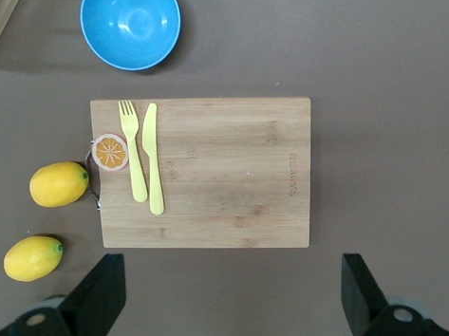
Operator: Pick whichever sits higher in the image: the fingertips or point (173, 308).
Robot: the fingertips
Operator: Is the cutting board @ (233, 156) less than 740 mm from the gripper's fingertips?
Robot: yes
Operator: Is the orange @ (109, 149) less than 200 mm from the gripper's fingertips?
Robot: no
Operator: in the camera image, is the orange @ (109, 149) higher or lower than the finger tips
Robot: higher
